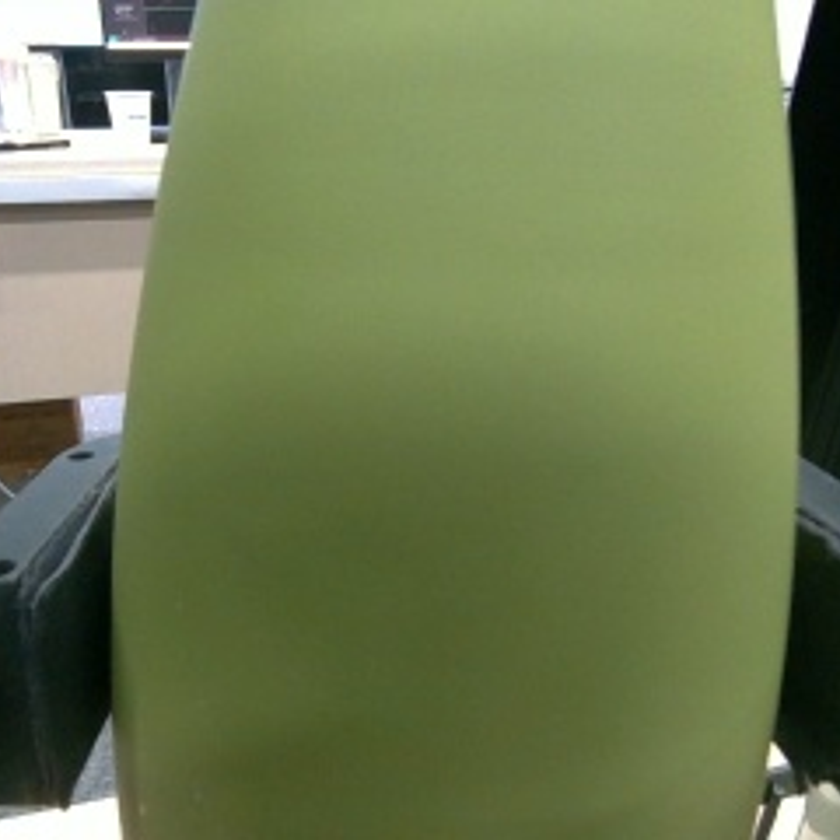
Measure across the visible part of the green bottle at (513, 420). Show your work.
Actual size ≈ 5.6 cm
Edge pixels: (127, 420), (796, 420)
Apparent size = 796 - 127 = 669 px
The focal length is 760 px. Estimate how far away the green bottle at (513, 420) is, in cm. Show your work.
Distance from the camera = focal length · actual size / apparent size = 760 · 5.6 / 669 = 6.4 cm
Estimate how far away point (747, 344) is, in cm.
6.0
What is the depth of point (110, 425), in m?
2.07
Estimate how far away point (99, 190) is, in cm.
121.1
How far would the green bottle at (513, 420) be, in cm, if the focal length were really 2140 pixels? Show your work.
Distance from the camera = focal length · actual size / apparent size = 2140 · 5.6 / 669 = 17.9 cm
